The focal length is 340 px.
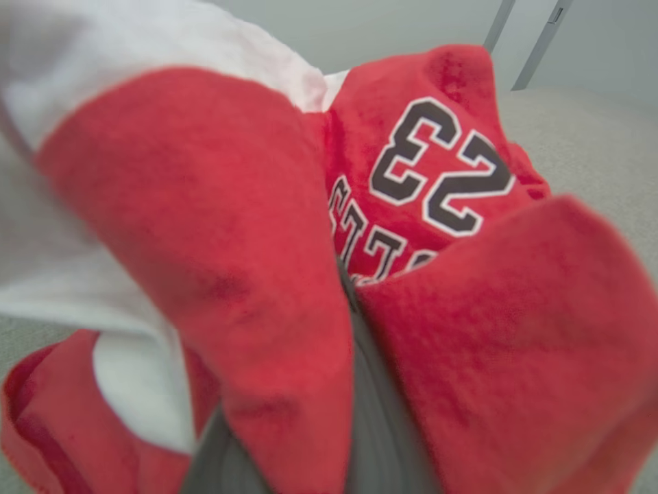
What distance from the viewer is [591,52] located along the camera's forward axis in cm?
71.6

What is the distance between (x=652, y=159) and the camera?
0.418 metres

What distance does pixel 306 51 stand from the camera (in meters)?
0.567

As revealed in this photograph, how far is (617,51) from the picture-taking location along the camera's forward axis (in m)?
0.678

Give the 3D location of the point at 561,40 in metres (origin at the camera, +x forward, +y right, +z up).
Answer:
(0.760, 0.532, 0.474)

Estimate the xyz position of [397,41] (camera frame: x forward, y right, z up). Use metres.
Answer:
(0.700, 0.144, 0.432)

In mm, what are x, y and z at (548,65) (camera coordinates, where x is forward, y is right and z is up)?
(797, 523, 433)

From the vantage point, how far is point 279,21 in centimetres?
51.1

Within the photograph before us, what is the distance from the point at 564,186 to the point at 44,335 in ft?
1.249

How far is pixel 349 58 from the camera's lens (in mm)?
641

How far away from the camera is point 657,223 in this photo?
29.0cm

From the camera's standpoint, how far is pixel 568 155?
358 millimetres

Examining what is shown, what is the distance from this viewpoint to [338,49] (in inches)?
24.33
